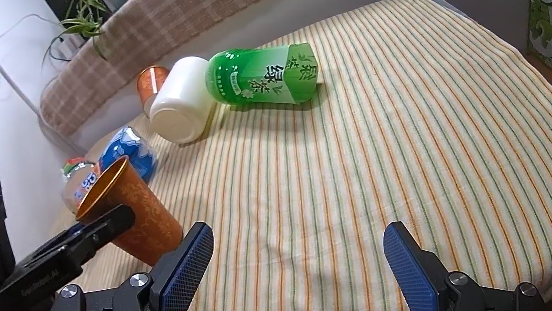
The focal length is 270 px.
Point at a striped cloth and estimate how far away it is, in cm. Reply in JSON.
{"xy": [430, 126], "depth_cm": 18.9}
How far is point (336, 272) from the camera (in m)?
0.15
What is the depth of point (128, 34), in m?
0.38
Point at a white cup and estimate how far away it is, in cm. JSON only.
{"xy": [182, 107], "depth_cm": 26.7}
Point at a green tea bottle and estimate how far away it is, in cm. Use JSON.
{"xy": [283, 73], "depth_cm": 22.5}
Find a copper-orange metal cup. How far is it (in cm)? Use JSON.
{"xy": [155, 232], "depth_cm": 18.7}
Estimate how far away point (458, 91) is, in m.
0.20
